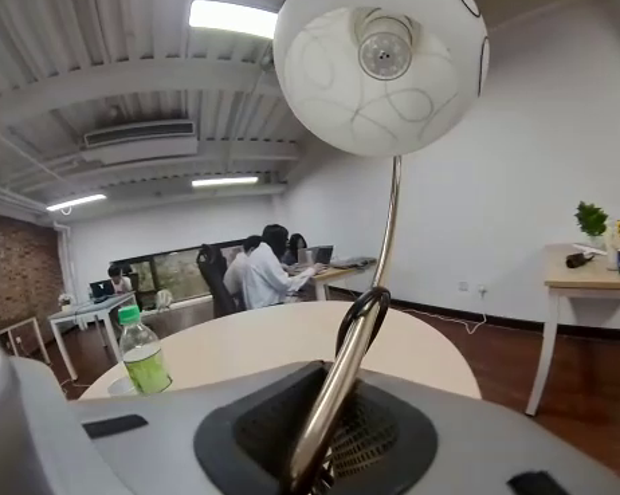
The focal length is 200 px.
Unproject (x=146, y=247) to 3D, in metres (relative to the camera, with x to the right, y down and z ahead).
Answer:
(-3.768, -0.020, 4.032)

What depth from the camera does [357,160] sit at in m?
2.706

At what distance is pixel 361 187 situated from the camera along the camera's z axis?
274.9cm

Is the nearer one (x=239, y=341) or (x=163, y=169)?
(x=239, y=341)

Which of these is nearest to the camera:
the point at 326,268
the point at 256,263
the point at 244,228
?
the point at 256,263

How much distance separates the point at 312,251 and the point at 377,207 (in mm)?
1071

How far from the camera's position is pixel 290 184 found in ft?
15.112

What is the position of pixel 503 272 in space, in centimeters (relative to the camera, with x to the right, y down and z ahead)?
(173.7, 22.1, 136.9)

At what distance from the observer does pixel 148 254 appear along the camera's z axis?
13.282ft

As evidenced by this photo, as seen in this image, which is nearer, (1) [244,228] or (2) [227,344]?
(2) [227,344]

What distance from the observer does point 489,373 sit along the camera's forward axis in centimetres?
94.7

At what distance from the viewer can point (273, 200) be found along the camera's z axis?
5.475 metres

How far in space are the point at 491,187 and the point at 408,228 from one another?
3.319 feet

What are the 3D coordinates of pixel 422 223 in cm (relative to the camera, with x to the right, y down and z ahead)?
(123.9, -27.5, 205.5)

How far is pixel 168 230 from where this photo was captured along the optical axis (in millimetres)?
4263

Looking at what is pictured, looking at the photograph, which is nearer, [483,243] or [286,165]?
[483,243]

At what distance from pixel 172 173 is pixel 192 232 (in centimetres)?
142.2

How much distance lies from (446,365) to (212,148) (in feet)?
12.837

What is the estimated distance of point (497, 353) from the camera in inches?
42.95

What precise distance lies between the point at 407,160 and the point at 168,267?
519.1 cm

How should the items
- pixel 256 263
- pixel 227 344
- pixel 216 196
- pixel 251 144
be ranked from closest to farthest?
pixel 227 344
pixel 256 263
pixel 251 144
pixel 216 196

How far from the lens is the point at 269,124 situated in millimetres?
3047

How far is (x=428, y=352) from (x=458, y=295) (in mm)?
1916
